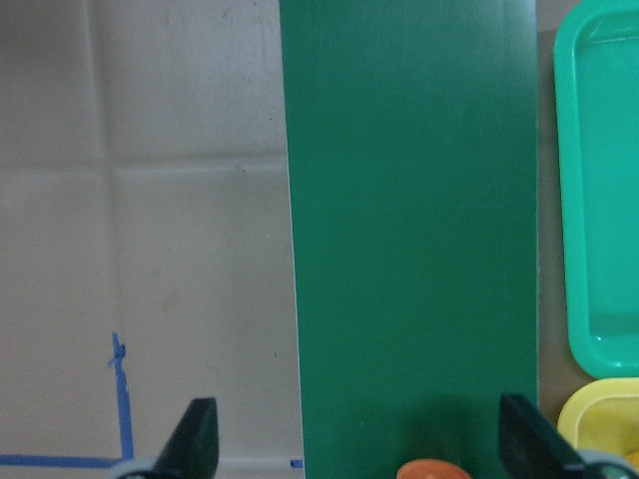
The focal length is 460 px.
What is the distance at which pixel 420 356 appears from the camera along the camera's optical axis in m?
0.287

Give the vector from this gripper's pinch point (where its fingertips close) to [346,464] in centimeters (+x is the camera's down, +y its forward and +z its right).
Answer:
(8.7, 13.7, 0.3)

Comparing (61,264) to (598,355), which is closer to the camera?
(598,355)

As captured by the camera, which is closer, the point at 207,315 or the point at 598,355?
the point at 598,355

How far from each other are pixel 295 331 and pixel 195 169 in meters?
0.149

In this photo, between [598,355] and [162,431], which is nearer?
[598,355]

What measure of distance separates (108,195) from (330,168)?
19.6 cm

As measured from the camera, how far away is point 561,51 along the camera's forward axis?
303mm

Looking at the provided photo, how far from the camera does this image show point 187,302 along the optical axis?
1.209ft

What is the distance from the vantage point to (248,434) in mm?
375

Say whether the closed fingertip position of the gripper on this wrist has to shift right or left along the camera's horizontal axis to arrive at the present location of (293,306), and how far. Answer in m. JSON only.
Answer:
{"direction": "left", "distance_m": 0.036}

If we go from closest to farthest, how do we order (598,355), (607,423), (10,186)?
1. (598,355)
2. (607,423)
3. (10,186)

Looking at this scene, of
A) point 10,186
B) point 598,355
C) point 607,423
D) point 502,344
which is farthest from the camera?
point 10,186

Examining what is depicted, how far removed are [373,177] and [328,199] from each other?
0.030 metres

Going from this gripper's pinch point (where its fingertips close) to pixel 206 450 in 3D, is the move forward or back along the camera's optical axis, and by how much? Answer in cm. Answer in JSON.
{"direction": "back", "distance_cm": 2.8}

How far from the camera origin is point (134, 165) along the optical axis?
0.361 m

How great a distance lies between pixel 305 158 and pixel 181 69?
0.146 metres

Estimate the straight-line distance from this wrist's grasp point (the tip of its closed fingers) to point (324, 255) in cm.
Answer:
13.4

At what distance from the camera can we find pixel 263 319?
365mm

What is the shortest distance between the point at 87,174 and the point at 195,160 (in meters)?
0.089

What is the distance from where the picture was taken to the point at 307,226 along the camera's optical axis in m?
0.283

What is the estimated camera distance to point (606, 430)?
349 mm

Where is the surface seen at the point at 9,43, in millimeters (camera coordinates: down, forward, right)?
(-152, 361, -249)

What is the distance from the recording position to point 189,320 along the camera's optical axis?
0.370m

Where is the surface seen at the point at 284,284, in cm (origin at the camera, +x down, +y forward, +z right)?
(3.8, 36.1, -3.2)

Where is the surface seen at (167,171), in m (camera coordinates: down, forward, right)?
(-0.051, 0.360, -0.123)

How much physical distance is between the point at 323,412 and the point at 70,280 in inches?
9.24
